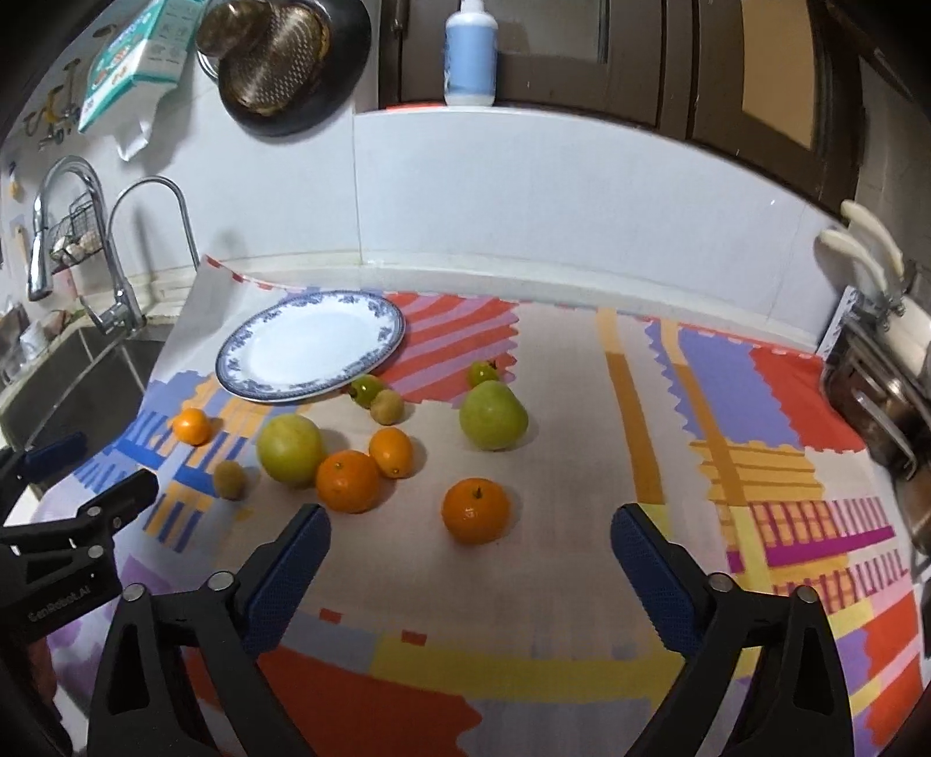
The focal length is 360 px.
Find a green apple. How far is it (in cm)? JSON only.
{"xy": [493, 416], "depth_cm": 24.2}
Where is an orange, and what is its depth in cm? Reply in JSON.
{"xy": [476, 505], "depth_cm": 19.5}
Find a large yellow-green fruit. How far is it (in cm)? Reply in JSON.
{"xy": [289, 445], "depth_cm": 21.1}
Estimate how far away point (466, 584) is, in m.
0.188
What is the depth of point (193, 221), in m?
0.404
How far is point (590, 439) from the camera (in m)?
0.279
